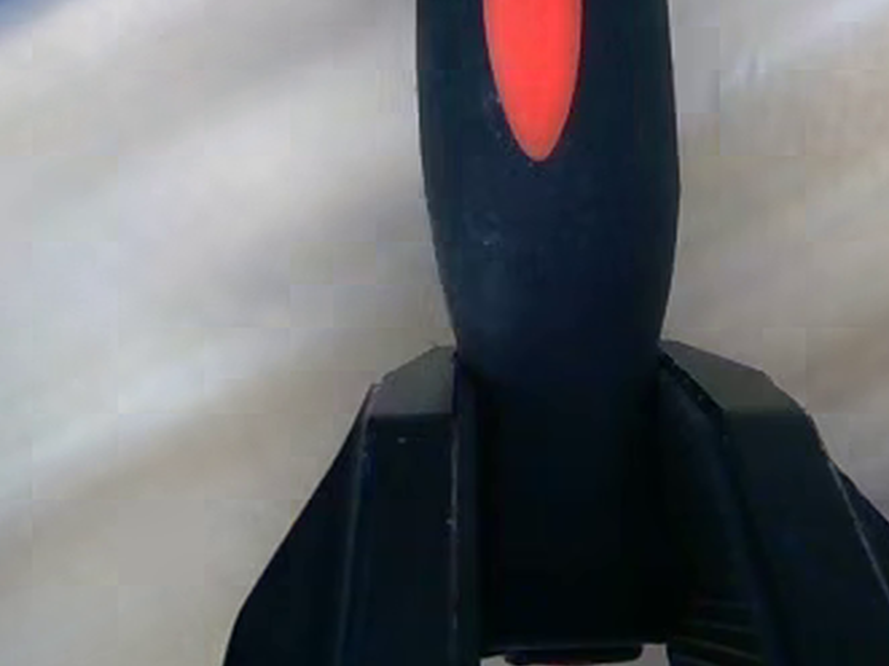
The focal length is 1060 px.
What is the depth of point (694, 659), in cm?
7.7
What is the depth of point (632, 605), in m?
0.08
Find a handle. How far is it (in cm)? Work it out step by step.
Position in the image: (549, 116)
Edges: (421, 75), (668, 58)
Span in the image = sqrt((668 - 421)^2 + (75 - 58)^2) = 248 px
Real span ≈ 2.1 cm
Distance = focal length * real span / span in the image = 1060 * 2.1 / 248 = 9.0 cm
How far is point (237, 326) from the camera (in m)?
0.17
